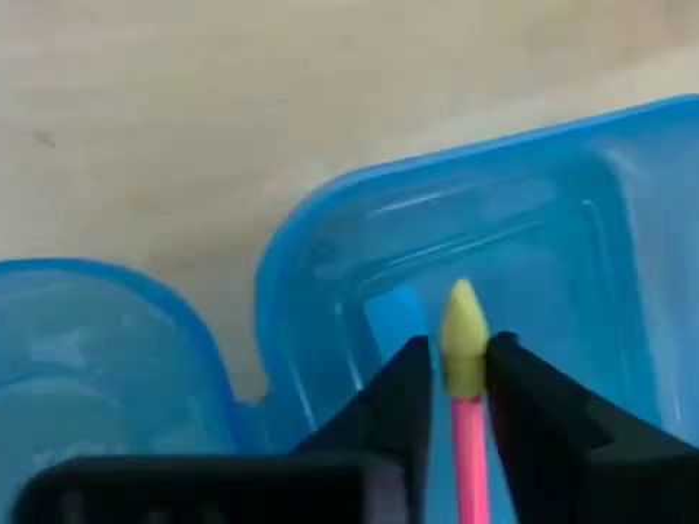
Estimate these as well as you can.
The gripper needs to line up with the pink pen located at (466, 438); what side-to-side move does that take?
0.3 centimeters right

